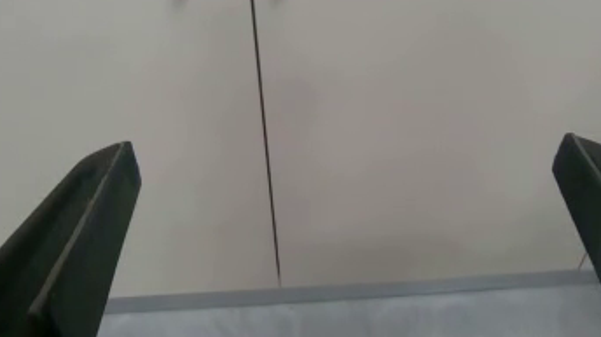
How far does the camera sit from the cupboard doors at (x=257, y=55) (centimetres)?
49.8

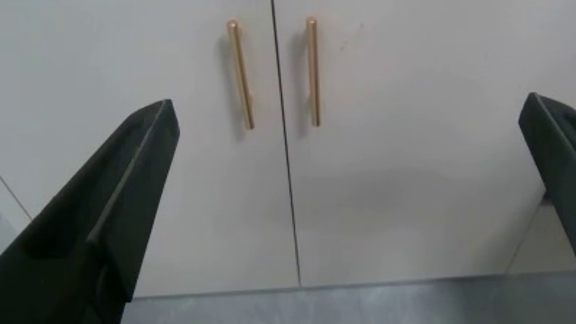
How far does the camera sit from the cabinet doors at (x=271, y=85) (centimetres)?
53.6

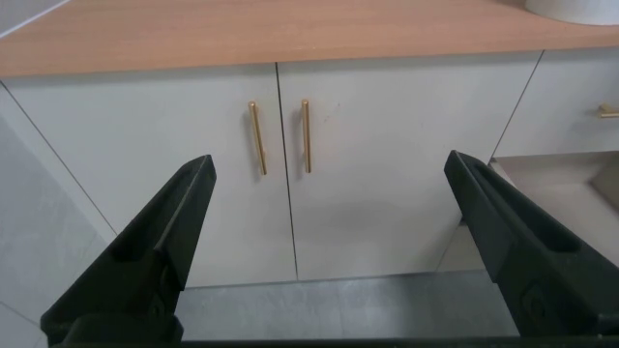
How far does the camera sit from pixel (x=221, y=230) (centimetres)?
69.3

